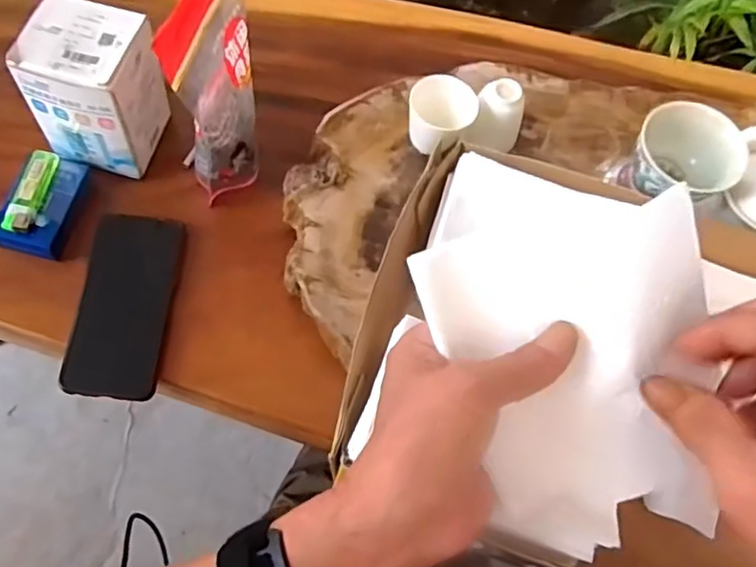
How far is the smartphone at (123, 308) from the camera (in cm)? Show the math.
Opposite edges: (144, 217), (105, 398)
Real size across the view: about 15.4 cm
Size in pixels = sqrt((144 - 105)^2 + (398 - 217)^2) = 185 px
Focal length: about 610 px
Depth = focal length * real size / size in pixels = 610 * 15.4 / 185 = 50.8 cm
